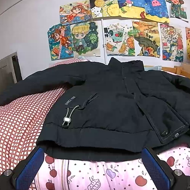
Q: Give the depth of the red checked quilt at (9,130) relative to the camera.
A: Maybe 21.9 cm.
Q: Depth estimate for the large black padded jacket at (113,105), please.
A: Close to 24.8 cm.
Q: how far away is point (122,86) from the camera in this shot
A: Approximately 52.4 cm.
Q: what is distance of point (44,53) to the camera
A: 112.8 cm.
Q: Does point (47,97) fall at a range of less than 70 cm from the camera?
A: Yes
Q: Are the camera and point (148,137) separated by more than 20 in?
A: No
